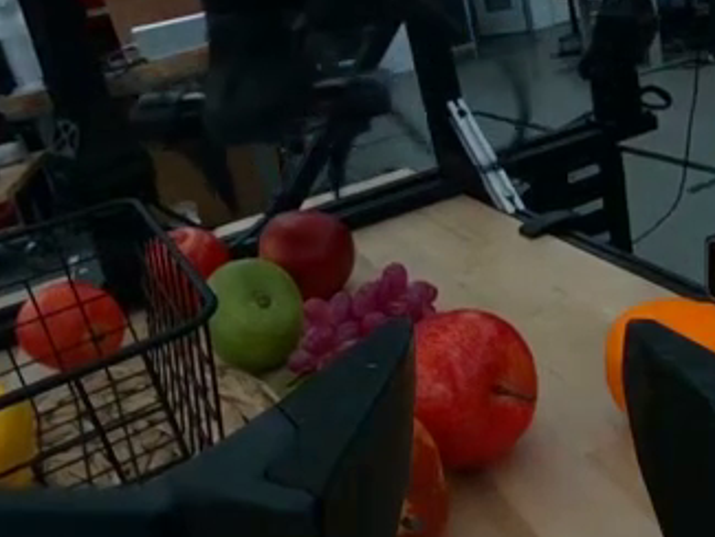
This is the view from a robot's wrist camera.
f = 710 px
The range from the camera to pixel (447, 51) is 31 inches.
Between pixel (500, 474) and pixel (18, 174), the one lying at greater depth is pixel (18, 174).
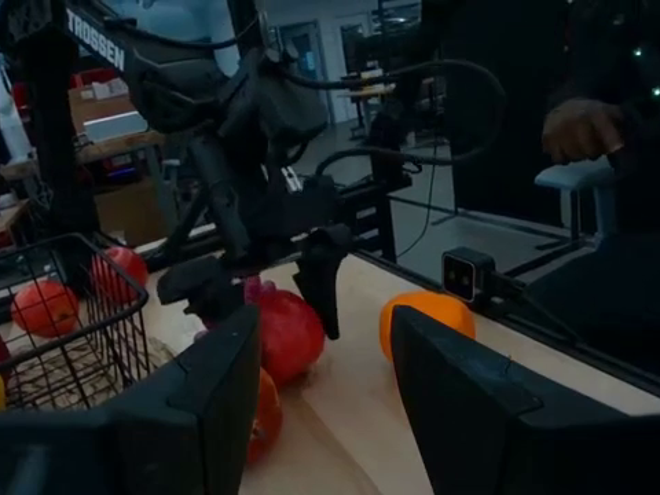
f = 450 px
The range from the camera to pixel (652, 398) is 13 inches.
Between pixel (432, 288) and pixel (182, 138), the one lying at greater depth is pixel (432, 288).
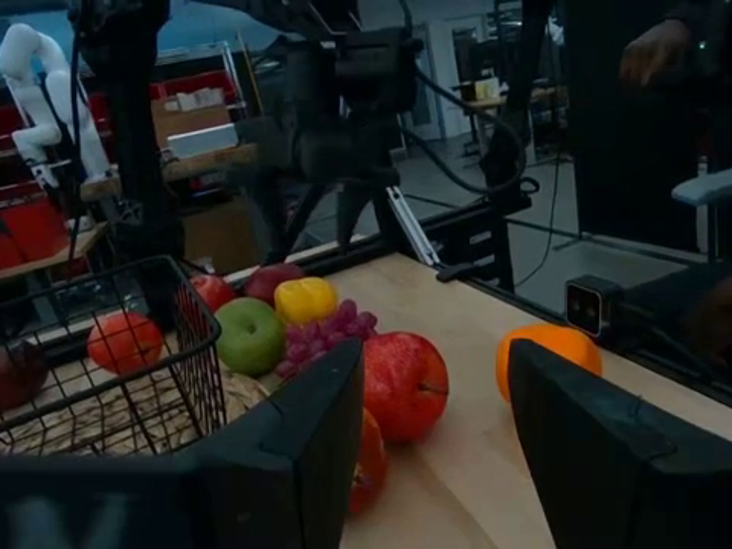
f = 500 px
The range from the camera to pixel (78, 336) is 29 inches.
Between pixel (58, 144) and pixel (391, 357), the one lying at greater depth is pixel (58, 144).
